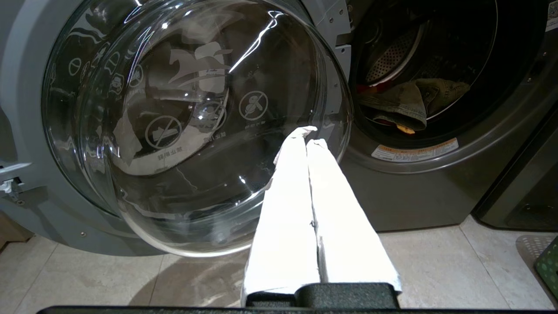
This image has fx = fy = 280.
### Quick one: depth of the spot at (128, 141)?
Around 382 millimetres

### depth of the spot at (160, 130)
Around 410 millimetres

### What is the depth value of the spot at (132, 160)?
Around 395 millimetres

